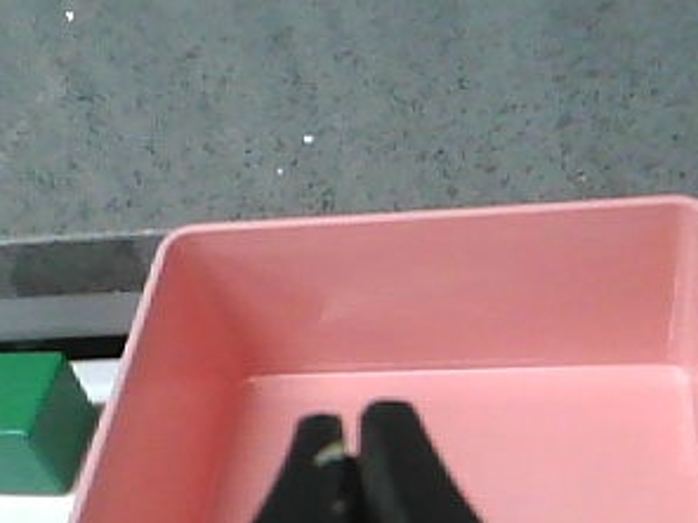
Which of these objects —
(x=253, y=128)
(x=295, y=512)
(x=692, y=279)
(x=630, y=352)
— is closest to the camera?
(x=295, y=512)

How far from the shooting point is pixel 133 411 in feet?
1.527

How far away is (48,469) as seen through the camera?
0.551 m

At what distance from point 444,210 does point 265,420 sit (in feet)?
0.470

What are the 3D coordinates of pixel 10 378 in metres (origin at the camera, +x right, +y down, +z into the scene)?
(-0.160, 0.055, 0.557)

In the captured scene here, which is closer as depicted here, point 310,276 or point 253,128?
point 310,276

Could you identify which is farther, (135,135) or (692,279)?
(135,135)

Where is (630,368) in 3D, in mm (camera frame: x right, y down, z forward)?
(130, 49, 535)

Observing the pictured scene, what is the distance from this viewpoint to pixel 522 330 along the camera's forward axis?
528mm

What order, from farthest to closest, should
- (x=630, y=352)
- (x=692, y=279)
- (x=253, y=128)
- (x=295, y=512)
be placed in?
1. (x=253, y=128)
2. (x=630, y=352)
3. (x=692, y=279)
4. (x=295, y=512)

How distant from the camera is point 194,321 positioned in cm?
52.4

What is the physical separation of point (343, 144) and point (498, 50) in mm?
99

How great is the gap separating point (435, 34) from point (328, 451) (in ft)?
1.722

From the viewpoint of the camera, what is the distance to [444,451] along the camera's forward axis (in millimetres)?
525

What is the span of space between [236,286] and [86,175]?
0.358 ft

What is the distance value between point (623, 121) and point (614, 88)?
1.04 inches

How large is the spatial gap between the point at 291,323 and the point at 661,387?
6.74 inches

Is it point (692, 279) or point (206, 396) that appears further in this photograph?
point (206, 396)

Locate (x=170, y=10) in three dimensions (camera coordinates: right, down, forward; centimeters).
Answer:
(-10.6, -15.0, 68.1)

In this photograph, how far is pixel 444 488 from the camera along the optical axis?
0.319 feet

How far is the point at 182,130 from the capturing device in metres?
0.591

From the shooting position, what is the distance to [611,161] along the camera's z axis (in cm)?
50.7

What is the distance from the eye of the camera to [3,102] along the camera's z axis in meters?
0.645
